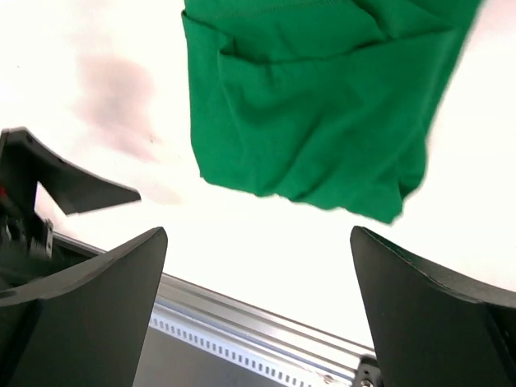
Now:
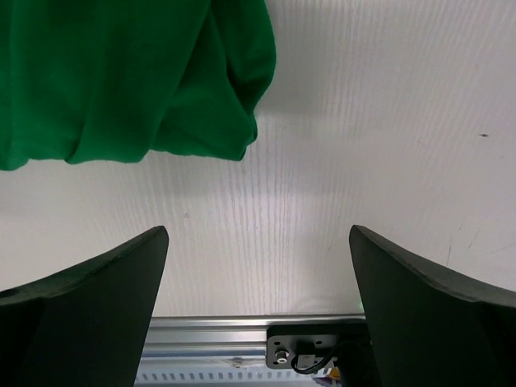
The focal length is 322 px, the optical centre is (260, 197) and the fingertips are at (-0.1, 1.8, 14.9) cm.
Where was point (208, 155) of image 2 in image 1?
[371, 217]
